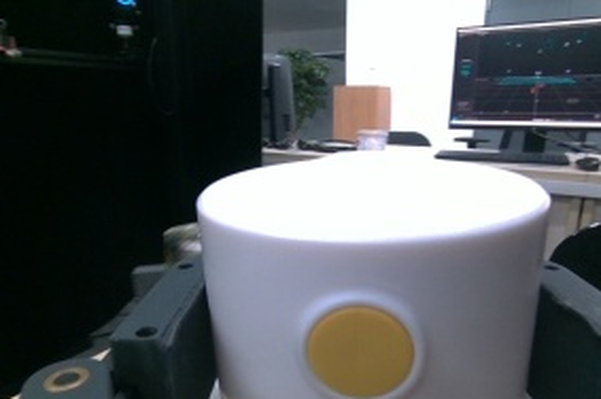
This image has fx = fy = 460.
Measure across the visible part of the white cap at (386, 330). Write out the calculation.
Actual size: about 5.2 cm
Edge pixels: (215, 330), (531, 330)
Apparent size = 531 - 215 = 316 px
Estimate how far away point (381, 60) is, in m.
3.919
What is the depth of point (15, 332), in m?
1.287
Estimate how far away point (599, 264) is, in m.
0.787
